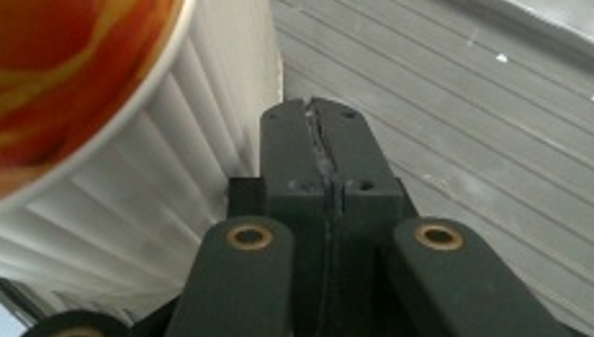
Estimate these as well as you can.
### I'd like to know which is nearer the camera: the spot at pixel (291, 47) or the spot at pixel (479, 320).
spot at pixel (479, 320)

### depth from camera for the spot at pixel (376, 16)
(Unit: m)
0.187

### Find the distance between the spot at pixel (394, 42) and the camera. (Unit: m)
0.184

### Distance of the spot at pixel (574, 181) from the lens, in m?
0.167

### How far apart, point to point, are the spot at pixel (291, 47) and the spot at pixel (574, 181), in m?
0.094

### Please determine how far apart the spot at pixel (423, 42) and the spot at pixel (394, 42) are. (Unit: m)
0.009

